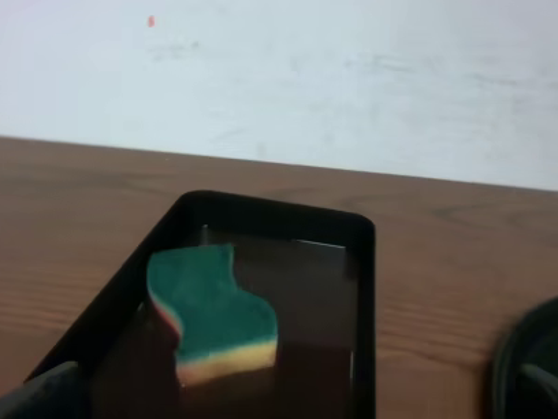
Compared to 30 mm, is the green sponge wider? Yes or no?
yes

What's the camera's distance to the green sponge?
302 mm

